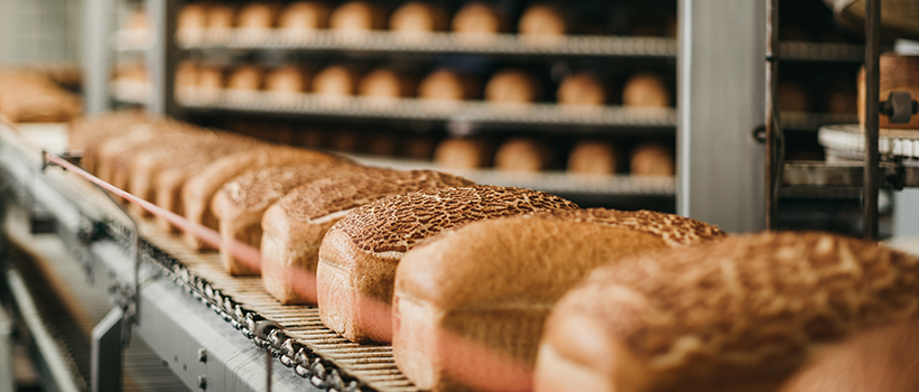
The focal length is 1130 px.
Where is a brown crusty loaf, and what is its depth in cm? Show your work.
Position in the image: (397, 234)
Edges: (318, 297), (549, 194)
Span in pixels = √((549 - 318)² + (297 - 194)²) = 253 px
Real span ≈ 21.0 cm
Distance = focal length · real span / span in pixels = 1130 · 21.0 / 253 = 93.8 cm
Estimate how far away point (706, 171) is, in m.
1.216
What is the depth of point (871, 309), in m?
0.826
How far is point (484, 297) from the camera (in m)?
0.875
